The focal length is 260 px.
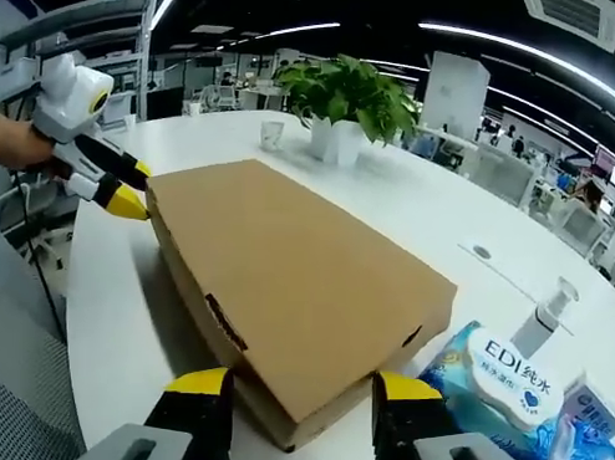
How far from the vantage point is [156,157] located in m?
0.622

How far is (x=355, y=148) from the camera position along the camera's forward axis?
70.2 centimetres

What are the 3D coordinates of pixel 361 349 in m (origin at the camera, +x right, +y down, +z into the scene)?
(0.024, 0.053, 0.106)

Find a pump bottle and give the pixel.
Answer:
(545, 311)

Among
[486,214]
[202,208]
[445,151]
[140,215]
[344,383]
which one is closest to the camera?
[344,383]

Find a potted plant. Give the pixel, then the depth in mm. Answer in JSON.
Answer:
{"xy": [352, 93], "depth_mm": 562}

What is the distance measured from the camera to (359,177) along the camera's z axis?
0.638m

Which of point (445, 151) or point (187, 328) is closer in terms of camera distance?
point (187, 328)

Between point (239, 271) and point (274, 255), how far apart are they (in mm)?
25

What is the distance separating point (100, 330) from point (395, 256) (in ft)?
0.884

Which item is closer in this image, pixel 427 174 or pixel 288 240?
pixel 288 240

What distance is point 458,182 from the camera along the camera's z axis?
0.842 metres

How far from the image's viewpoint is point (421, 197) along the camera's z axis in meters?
0.600

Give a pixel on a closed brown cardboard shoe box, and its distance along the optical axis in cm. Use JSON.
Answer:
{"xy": [290, 267], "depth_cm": 14.7}

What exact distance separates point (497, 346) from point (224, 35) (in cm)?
706.2

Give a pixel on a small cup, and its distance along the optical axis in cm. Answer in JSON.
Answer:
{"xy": [272, 131], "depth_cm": 72.3}

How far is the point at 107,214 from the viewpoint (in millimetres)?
352

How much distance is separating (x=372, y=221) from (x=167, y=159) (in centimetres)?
53.4

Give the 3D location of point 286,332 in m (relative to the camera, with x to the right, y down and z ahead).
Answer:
(-0.009, 0.045, 0.110)

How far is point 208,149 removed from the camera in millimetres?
704

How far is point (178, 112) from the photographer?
7.044 ft
